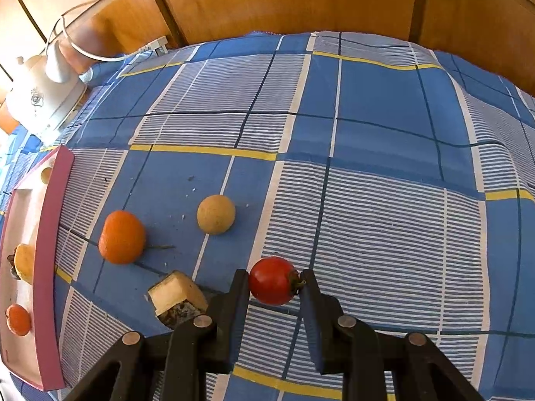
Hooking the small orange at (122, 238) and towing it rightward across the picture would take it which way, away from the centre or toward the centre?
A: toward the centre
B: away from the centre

A

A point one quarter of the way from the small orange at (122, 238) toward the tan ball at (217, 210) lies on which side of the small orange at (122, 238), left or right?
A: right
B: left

A

